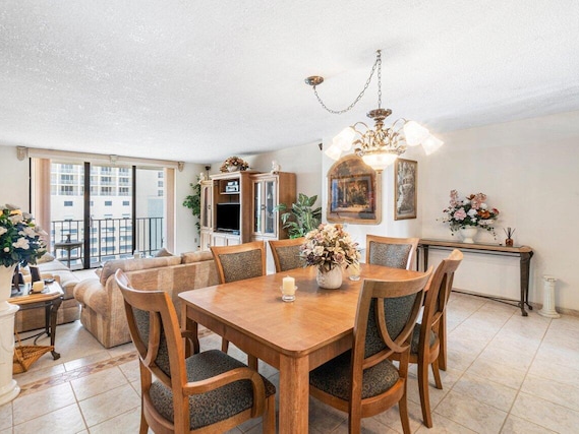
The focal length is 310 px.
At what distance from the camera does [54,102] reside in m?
2.95

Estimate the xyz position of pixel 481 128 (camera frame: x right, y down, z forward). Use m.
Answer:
(2.52, -1.17, 4.17)

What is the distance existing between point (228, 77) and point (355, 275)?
188 centimetres

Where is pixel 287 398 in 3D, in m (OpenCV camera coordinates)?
(-0.01, 0.73, 1.23)

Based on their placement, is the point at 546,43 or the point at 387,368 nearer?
the point at 387,368

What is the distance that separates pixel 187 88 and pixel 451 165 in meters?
3.66

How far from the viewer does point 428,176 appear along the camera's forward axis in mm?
4664

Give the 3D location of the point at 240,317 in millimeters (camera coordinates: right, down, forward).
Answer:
(-249, 507, 1537)

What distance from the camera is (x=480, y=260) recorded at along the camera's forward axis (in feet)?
14.1

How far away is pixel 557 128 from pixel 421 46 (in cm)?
277

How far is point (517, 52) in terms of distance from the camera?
84.5 inches

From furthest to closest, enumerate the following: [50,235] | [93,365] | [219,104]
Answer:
[50,235] → [219,104] → [93,365]

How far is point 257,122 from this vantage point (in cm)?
386

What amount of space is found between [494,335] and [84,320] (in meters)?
4.17

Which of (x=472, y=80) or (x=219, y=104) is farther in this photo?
(x=219, y=104)

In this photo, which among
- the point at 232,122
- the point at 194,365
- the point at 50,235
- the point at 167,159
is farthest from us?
the point at 167,159

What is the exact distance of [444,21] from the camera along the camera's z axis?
1782 millimetres

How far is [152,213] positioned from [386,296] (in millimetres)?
6914

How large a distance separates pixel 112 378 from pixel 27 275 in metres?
2.11

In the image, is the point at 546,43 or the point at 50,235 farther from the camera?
the point at 50,235

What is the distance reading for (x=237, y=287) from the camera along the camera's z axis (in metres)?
2.10

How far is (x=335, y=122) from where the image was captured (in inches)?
154

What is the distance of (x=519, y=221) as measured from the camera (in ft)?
13.1
